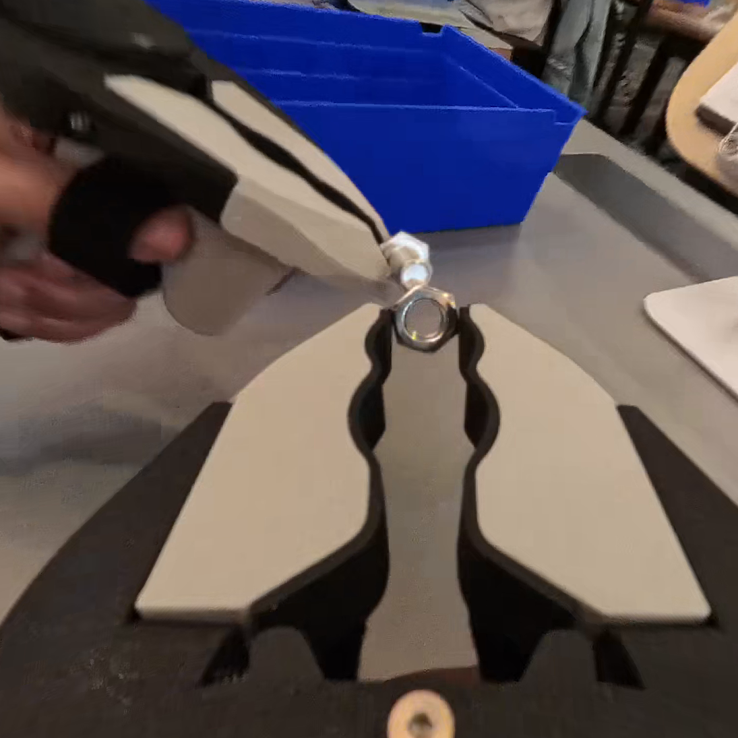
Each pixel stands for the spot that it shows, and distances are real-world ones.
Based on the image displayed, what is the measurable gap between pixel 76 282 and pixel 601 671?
191 millimetres

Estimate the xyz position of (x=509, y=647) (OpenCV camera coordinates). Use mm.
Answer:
(55, 106, 207)

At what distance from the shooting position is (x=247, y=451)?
8.7 cm

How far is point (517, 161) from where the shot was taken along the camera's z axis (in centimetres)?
39.8

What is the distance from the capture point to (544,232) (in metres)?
0.460

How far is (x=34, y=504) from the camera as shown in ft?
0.746

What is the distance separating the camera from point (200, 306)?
0.580ft

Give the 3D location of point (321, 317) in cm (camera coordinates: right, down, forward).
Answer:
(-2.7, -3.2, 33.3)

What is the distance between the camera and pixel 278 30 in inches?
18.13

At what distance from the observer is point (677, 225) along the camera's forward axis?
51.5cm

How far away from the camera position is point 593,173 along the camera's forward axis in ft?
1.894

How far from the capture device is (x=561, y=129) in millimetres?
388

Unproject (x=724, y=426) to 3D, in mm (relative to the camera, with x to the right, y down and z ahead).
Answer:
(222, 35, 316)
